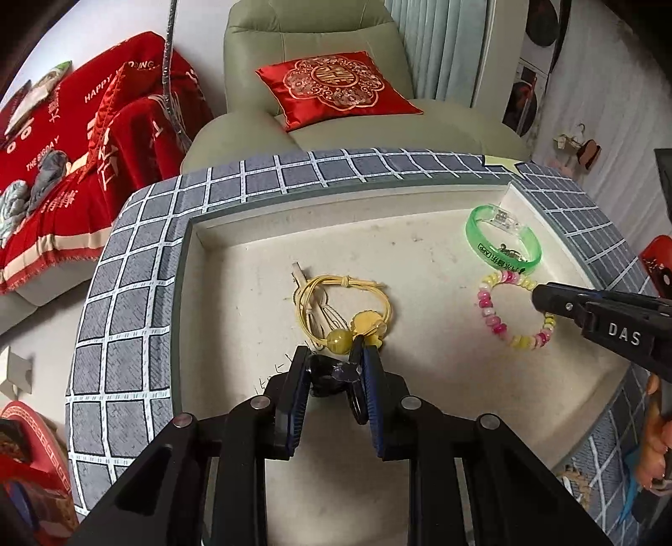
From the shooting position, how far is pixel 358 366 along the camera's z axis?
0.381ft

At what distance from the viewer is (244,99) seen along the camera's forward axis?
2.312 ft

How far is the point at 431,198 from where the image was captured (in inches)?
7.81

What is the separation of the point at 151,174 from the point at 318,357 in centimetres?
69.7

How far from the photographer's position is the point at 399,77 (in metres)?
0.82

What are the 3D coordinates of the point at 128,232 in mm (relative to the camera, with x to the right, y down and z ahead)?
(-211, -55, 191)

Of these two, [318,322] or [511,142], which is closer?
[318,322]

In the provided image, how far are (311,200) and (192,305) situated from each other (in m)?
0.10

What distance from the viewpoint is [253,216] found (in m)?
0.17

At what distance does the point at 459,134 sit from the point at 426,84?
0.56 metres

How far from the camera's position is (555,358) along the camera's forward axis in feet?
0.43

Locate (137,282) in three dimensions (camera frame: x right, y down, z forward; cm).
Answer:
(-15.8, -0.4, 15.8)

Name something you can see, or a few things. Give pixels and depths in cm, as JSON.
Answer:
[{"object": "tray", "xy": [189, 294], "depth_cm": 13.1}, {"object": "black clip", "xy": [332, 374], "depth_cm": 11.0}]

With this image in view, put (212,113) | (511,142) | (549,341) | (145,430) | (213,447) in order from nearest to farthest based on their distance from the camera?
(213,447) → (145,430) → (549,341) → (511,142) → (212,113)

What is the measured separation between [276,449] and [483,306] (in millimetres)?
149

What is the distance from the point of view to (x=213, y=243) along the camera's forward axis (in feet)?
0.56

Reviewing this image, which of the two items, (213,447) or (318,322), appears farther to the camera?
(318,322)

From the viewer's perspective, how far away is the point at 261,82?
656mm
